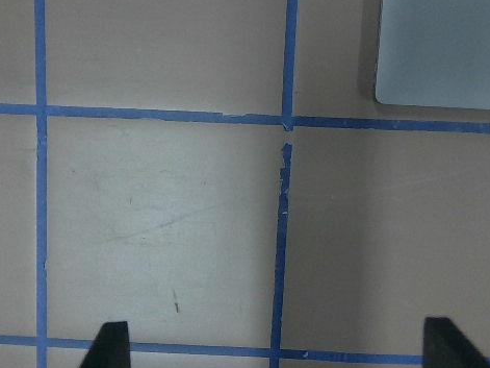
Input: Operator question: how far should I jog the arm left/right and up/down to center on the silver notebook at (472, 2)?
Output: 20.4 centimetres to the right, then 16.6 centimetres up
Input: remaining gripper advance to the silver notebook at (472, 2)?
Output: 30.7 centimetres
